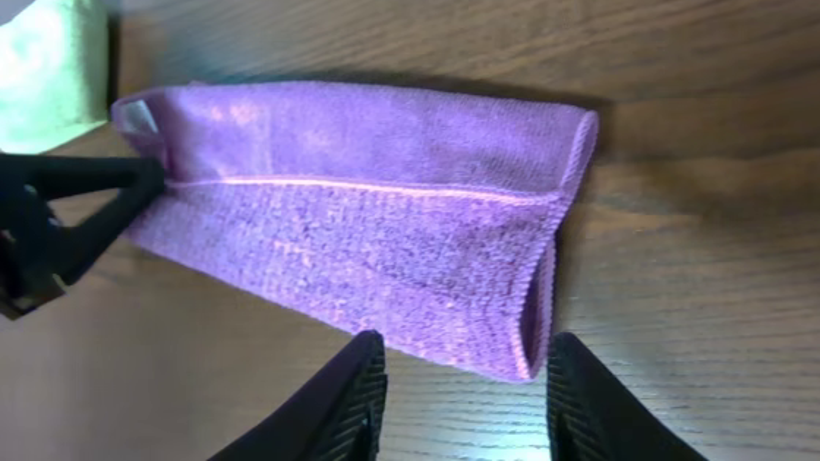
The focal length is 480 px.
Input: If you measured straight from the green cloth located at 53,38 to the lilac microfibre cloth located at 366,199 with a ruler, what would you get?
Output: about 32.6 centimeters
Input: What's the depth of the lilac microfibre cloth located at 366,199 in this frame?
Output: about 22.3 centimeters
Input: width of the lilac microfibre cloth located at 366,199?
Output: about 11.5 centimeters
